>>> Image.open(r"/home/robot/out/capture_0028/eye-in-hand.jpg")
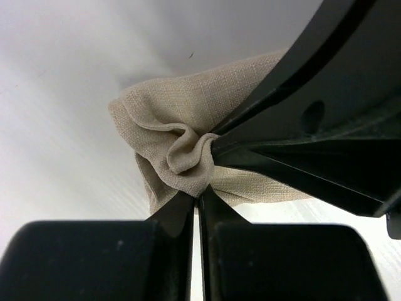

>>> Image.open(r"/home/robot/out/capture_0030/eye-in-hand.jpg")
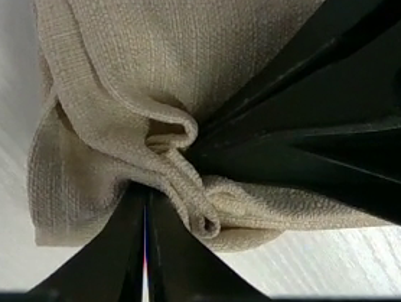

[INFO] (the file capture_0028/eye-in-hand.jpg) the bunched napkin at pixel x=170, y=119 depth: 12.5 cm
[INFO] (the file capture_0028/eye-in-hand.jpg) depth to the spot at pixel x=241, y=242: 3.4 cm
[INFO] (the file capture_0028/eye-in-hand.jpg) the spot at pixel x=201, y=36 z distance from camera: 12.1 cm
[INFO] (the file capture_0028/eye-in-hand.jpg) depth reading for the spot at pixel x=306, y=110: 6.1 cm
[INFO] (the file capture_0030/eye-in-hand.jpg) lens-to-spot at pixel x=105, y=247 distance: 10.1 cm
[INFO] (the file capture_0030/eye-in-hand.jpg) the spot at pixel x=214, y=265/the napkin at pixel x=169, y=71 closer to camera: the spot at pixel x=214, y=265
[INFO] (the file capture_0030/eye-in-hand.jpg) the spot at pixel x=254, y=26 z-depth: 13.2 cm
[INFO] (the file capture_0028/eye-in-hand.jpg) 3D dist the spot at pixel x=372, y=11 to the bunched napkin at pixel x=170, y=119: 9.4 cm
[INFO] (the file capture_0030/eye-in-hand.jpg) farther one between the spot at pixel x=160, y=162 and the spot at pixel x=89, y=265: the spot at pixel x=160, y=162
